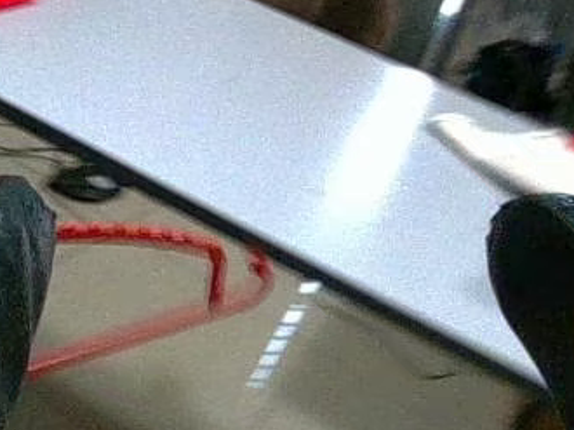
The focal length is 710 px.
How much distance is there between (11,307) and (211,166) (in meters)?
0.48

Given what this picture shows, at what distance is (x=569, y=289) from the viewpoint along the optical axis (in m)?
0.09

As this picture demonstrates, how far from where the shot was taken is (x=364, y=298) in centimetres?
49.8

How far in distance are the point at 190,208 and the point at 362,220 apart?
0.15 metres

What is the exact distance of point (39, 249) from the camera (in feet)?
0.30

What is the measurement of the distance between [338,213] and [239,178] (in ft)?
0.28

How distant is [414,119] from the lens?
0.91 metres

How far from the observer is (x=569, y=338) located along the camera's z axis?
0.09 m

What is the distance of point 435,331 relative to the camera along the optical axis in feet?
1.62

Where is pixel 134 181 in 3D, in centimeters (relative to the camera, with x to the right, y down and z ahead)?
(-11.5, -2.5, 52.2)

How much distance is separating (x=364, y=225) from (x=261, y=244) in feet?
0.35

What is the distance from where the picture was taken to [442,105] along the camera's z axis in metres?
1.02

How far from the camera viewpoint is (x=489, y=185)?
31.13 inches

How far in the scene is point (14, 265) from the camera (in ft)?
0.26

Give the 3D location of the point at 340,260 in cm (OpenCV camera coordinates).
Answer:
(3.7, 3.1, 50.9)

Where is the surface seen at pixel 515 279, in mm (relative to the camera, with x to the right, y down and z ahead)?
(32, 9, 102)

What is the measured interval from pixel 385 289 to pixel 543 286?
0.41 meters
